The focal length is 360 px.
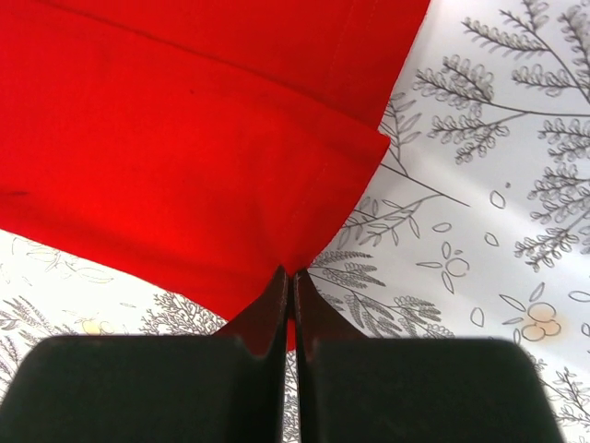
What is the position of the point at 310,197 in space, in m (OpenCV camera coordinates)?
(0.006, -0.011, 0.139)

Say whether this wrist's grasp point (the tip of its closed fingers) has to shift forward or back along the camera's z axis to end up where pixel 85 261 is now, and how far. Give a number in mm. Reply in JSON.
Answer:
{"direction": "forward", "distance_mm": 30}

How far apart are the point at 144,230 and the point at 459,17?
145mm

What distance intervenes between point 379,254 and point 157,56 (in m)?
0.113

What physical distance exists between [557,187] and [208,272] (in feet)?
0.453

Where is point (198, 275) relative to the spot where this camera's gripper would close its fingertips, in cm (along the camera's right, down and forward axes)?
(-4.2, 0.3, 1.5)

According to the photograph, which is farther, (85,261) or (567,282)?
(85,261)

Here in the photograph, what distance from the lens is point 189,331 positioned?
7.15 inches

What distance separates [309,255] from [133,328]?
0.109 m

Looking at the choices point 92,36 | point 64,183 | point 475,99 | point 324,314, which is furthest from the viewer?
point 64,183

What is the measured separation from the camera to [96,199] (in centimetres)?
16.3

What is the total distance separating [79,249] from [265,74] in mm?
126

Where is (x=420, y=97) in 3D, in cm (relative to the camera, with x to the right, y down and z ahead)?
(4.2, -4.2, 11.9)

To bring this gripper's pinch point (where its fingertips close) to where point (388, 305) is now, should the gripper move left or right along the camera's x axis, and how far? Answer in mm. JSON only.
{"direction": "right", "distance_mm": 40}

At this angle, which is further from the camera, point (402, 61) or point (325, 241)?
point (325, 241)

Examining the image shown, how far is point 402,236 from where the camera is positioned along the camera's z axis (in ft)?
0.456

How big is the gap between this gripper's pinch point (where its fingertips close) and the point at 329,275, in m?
0.016

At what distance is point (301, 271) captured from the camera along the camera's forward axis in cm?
13.3

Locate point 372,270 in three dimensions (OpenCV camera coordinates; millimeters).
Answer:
(31, 18, 147)

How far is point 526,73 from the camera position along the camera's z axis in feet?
0.362

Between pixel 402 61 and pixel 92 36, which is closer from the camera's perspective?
pixel 402 61

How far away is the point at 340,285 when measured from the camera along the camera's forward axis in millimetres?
153

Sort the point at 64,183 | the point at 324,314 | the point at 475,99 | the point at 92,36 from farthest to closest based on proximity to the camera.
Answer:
the point at 64,183 > the point at 92,36 > the point at 475,99 > the point at 324,314

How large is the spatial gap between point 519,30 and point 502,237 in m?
0.067

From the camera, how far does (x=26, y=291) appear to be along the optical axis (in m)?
0.197

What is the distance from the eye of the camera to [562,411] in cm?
15.2

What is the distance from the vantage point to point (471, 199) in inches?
5.04
